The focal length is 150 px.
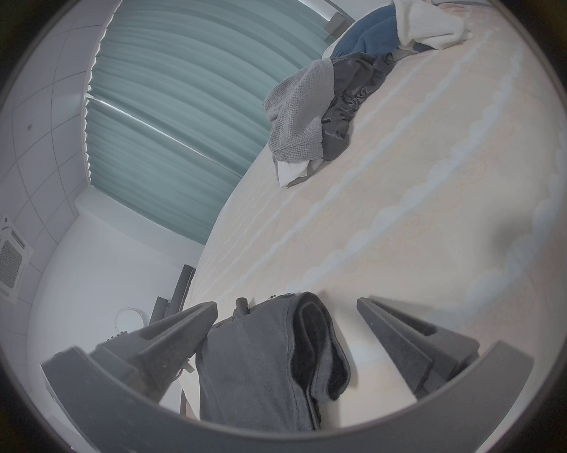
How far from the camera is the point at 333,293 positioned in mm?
116

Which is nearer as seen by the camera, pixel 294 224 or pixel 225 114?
pixel 294 224

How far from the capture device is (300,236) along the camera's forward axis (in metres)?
0.191

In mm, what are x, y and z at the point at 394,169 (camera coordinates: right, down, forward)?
(100, -51, 114)

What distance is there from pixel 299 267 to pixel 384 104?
25.0 cm

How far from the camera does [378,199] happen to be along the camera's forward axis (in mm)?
118

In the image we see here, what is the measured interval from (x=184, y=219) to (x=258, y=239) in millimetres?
2363

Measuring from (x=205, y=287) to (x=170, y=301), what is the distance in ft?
7.044

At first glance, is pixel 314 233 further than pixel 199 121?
No

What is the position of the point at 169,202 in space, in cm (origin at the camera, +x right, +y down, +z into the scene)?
(-162.3, -35.1, 188.1)

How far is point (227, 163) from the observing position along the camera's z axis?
152.5 cm

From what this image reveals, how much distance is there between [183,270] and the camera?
2.175m

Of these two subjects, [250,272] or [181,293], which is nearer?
[250,272]

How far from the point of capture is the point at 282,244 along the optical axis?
217 mm

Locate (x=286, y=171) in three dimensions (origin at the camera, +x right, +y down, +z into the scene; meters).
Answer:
(0.006, -0.096, 0.258)

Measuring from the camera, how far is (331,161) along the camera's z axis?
20.8 centimetres

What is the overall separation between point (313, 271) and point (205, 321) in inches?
4.11

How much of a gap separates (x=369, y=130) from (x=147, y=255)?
3.010 meters

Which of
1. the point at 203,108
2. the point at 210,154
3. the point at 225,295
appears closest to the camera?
the point at 225,295

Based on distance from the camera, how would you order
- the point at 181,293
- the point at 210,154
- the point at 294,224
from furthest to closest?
the point at 181,293, the point at 210,154, the point at 294,224

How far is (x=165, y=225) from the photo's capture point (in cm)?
221.3

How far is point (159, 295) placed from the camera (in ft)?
5.978

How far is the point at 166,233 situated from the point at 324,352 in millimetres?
2931
